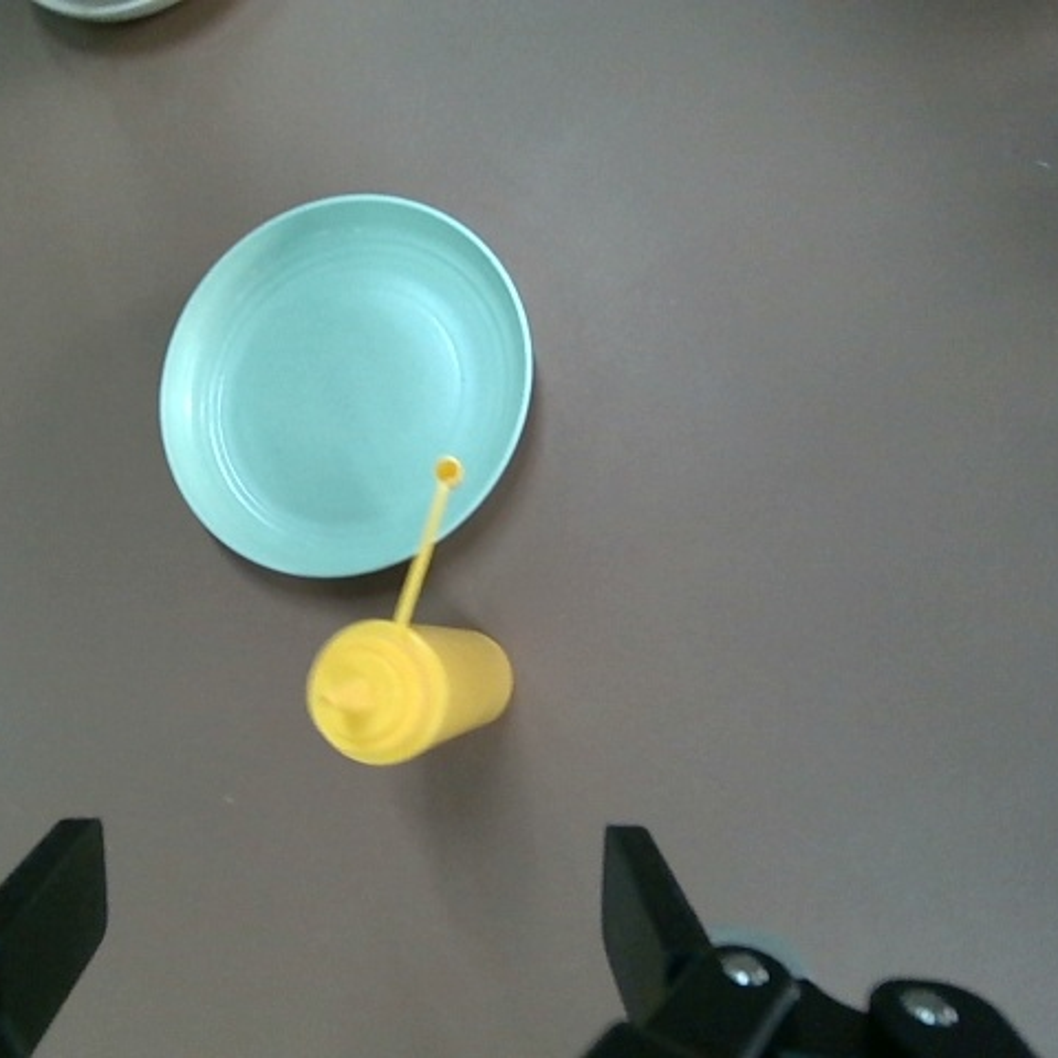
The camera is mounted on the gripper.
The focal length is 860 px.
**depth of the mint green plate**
0.449 m

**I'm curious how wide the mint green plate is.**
0.199 m

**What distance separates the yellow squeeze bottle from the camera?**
0.271 m

